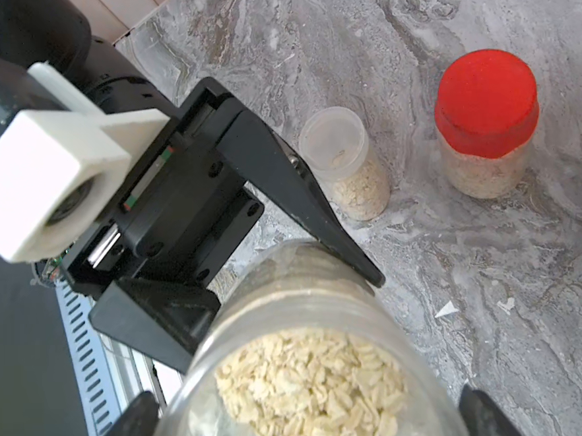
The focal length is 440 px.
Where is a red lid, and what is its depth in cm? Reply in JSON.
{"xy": [488, 97], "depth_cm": 30.5}
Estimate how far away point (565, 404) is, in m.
0.336
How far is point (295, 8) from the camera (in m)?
0.574
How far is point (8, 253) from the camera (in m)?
0.105
